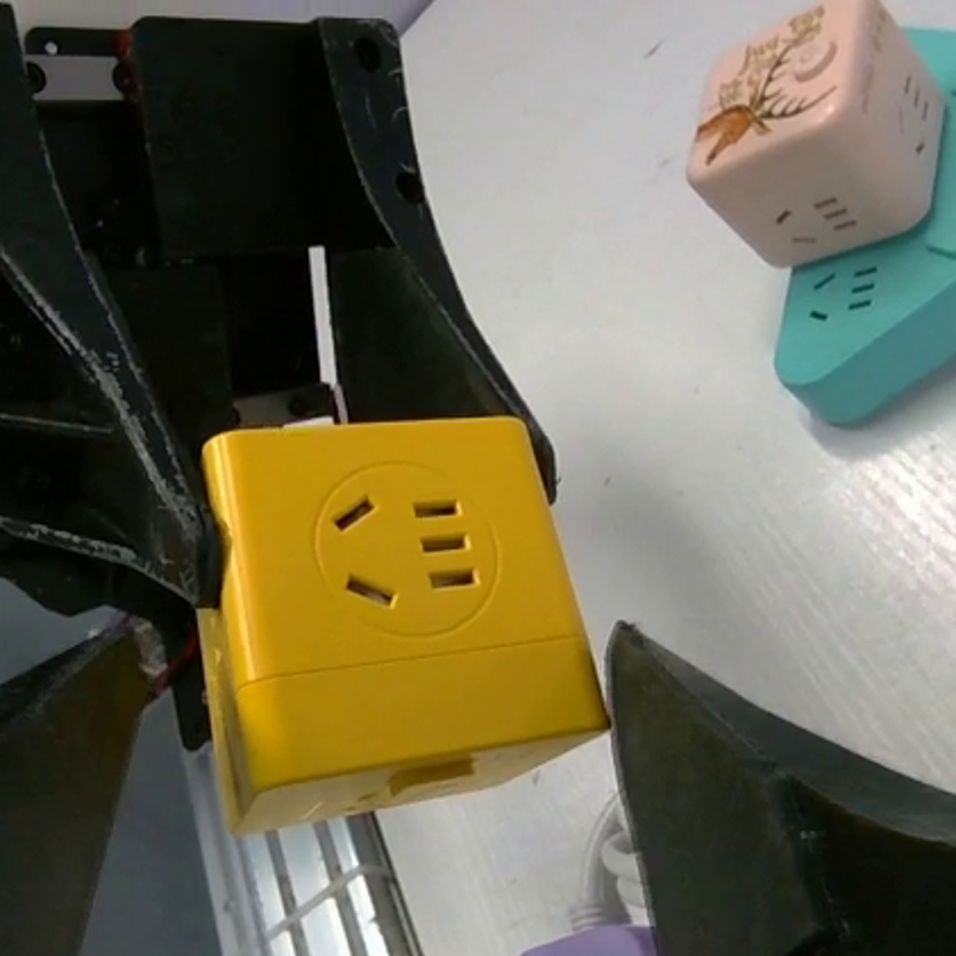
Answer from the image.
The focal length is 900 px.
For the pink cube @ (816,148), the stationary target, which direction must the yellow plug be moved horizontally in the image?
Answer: Right
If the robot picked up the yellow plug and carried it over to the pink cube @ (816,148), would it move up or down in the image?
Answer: Up
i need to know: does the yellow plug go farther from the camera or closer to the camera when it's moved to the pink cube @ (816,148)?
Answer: Farther
